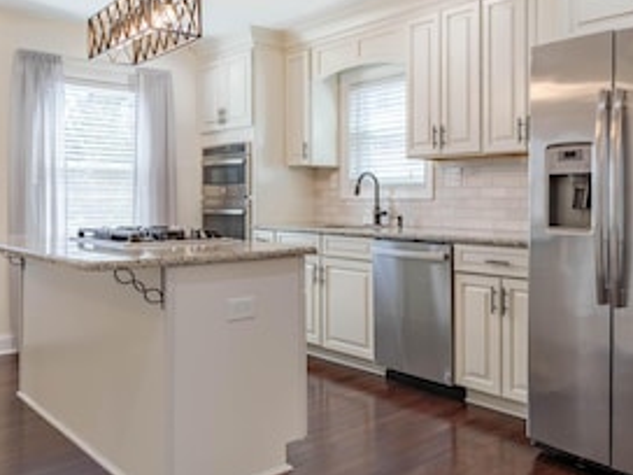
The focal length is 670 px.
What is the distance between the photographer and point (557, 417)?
2855mm

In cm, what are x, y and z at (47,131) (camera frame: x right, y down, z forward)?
(-195, -78, 502)

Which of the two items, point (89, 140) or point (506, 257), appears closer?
point (506, 257)

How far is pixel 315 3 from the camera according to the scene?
4.54 meters

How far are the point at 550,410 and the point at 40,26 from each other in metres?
4.44

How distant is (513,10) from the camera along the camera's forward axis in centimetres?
366

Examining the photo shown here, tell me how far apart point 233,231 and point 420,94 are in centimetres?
201

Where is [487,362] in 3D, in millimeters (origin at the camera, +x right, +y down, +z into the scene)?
(937, 676, 3556)

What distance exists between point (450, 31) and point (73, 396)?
9.60 feet

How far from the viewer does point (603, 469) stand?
275 centimetres

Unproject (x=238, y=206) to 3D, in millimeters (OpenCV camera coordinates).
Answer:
(-605, -251, 5362)

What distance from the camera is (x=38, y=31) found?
16.7 ft

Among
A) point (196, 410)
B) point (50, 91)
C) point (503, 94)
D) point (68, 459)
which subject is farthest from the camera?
point (50, 91)

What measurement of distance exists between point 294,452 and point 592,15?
2384 mm

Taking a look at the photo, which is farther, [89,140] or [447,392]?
[89,140]

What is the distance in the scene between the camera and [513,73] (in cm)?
367

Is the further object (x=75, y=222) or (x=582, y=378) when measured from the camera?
(x=75, y=222)

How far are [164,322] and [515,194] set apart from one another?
2428 mm

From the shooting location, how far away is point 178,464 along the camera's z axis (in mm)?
2527

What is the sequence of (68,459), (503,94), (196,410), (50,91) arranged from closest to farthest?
(196,410) → (68,459) → (503,94) → (50,91)

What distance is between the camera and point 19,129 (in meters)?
4.94

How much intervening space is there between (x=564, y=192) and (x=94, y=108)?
3847mm

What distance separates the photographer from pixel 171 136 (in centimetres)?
559
